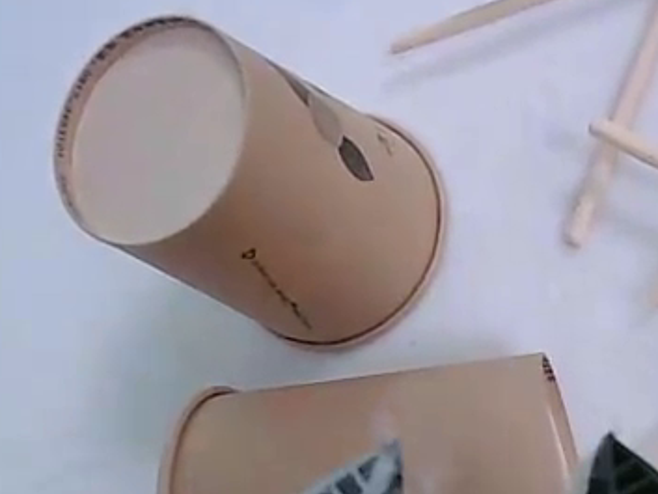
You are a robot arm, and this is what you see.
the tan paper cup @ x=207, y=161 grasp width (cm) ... 5
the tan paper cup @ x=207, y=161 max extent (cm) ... 10
